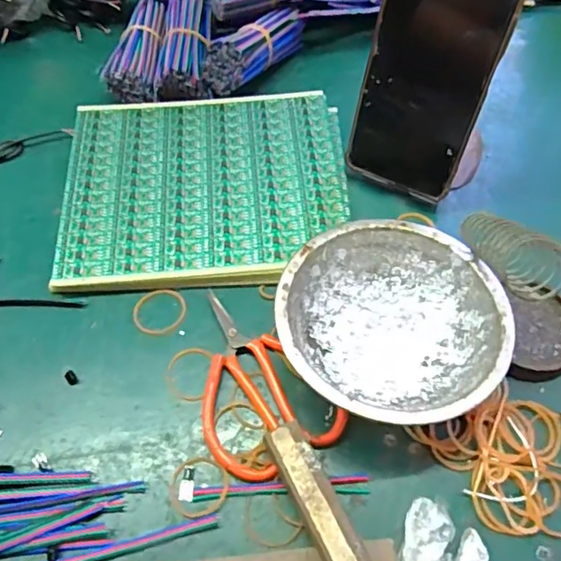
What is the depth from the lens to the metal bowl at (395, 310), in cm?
32.2
